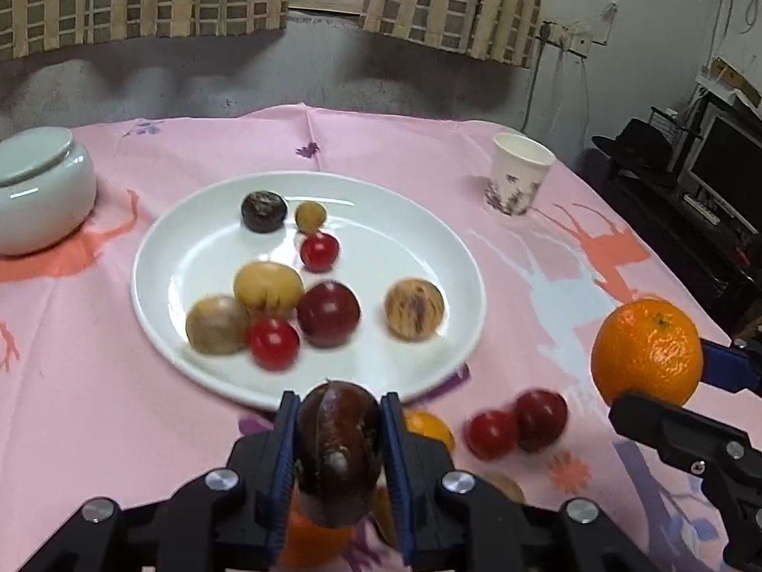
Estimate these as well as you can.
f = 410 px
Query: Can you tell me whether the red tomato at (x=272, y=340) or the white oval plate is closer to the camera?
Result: the red tomato
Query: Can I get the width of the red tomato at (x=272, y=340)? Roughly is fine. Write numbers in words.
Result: three centimetres
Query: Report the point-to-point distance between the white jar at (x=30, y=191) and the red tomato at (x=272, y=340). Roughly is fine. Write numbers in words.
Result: twenty-five centimetres
